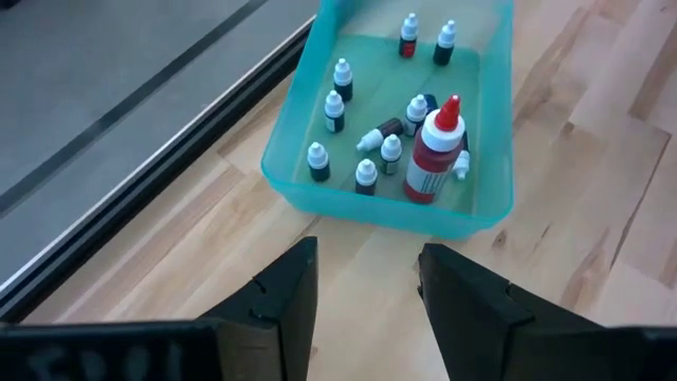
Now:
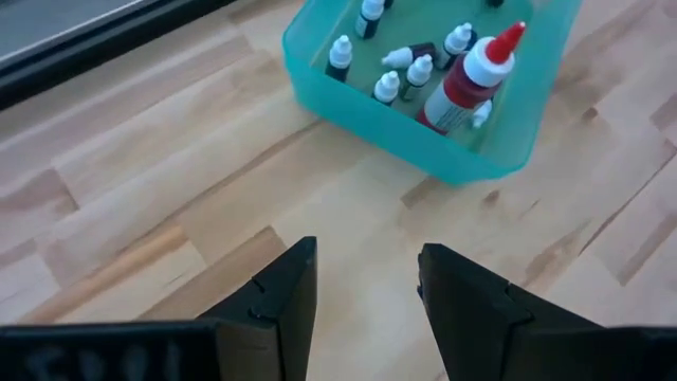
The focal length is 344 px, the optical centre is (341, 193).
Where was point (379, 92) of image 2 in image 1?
[360, 179]
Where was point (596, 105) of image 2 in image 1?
[569, 119]
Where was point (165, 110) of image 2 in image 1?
[182, 251]
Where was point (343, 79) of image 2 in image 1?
[327, 177]
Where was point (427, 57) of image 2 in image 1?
[392, 136]
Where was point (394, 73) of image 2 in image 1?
[366, 161]
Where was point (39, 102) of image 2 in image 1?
[78, 277]
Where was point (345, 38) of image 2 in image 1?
[316, 144]
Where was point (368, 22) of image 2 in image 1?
[335, 120]
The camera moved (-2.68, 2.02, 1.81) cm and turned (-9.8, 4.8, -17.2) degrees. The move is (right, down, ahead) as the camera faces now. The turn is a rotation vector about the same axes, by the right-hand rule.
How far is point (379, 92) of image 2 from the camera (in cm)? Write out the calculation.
Same point in image 1: (360, 179)
Lens distortion: small
Without the rotation = (360, 179) rotated by (9.8, -4.8, 17.2) degrees = (344, 122)
Disparity in x = 344 - 379 = -35 px
Pixels from centre = 344 - 341 = 3 px
Depth = (focal length * move right - pixels from centre * move ahead) / disparity = (344 * (-2.68) - 3 * 1.81) / (-35) = (-921.92 - 5.43) / (-35) = -927.35 / (-35) = 26.5 cm
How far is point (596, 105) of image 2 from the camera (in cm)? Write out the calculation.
Same point in image 1: (569, 119)
Lens distortion: small
Without the rotation = (569, 119) rotated by (9.8, -4.8, 17.2) degrees = (557, 128)
Disparity in x = 557 - 596 = -39 px
Pixels from centre = 557 - 341 = 216 px
Depth = (focal length * move right - pixels from centre * move ahead) / disparity = (344 * (-2.68) - 216 * 1.81) / (-39) = (-921.92 - 390.96) / (-39) = -1312.88 / (-39) = 33.7 cm
